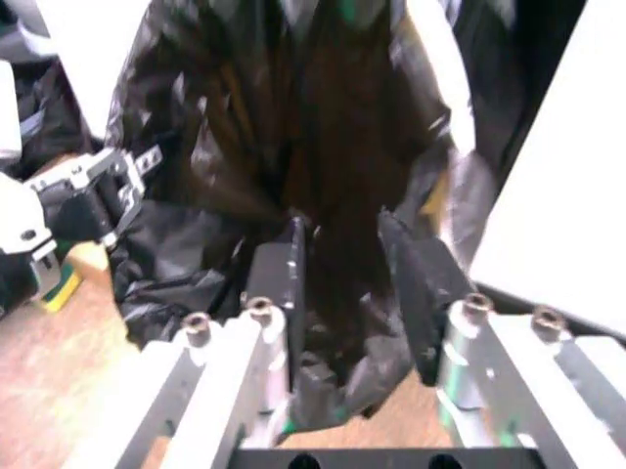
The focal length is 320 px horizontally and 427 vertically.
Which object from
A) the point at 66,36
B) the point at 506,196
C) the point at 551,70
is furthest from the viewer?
the point at 66,36

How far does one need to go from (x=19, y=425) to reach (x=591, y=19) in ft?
2.954

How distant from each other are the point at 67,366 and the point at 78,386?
0.129 feet

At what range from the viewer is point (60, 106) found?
0.736m

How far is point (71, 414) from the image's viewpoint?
1.708 ft

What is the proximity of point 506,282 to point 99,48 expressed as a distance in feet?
2.885

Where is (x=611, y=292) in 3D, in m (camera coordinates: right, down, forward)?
(0.501, 0.067, 0.515)

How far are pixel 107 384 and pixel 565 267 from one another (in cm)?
79.4

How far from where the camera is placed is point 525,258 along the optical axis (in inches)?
21.36

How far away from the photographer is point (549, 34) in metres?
0.322

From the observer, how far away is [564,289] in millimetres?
545

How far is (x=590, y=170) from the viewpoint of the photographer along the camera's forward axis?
17.01 inches

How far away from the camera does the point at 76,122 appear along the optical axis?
0.773m

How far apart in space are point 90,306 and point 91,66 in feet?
1.289

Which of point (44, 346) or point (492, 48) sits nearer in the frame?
point (492, 48)

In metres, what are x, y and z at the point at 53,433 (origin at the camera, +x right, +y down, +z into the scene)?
(-0.407, 0.235, 0.507)

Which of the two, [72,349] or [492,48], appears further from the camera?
[72,349]

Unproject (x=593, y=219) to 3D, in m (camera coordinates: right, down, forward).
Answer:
(0.425, -0.021, 0.465)

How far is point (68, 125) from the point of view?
753 mm

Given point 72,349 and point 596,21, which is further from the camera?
point 72,349

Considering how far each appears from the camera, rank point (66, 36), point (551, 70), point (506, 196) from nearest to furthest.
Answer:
1. point (551, 70)
2. point (506, 196)
3. point (66, 36)

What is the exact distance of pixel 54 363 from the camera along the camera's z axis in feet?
1.832

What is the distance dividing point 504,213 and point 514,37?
24.4 centimetres
